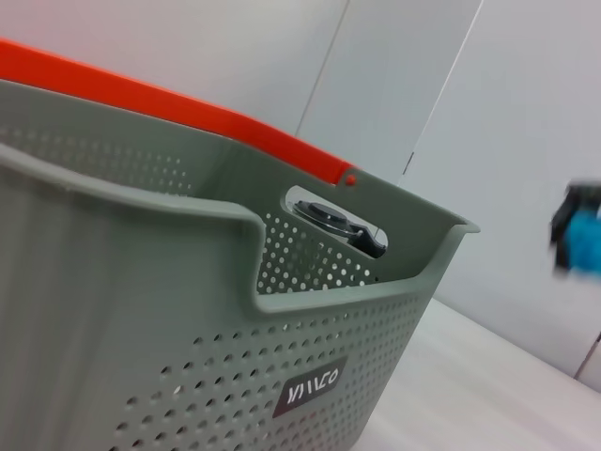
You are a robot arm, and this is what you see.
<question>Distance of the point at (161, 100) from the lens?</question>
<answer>Around 45.1 centimetres.</answer>
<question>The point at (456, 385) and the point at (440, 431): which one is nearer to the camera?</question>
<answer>The point at (440, 431) is closer.</answer>
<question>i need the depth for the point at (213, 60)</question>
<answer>I'd estimate 51.6 centimetres.</answer>
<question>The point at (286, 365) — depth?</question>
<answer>Close to 25.7 centimetres.</answer>
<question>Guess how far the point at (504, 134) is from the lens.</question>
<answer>The camera is 89.8 centimetres from the point at (504, 134).</answer>
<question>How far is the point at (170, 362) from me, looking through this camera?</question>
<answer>Estimated at 19.5 centimetres.</answer>
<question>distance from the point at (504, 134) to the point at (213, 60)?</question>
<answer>Best guess: 55.3 centimetres.</answer>
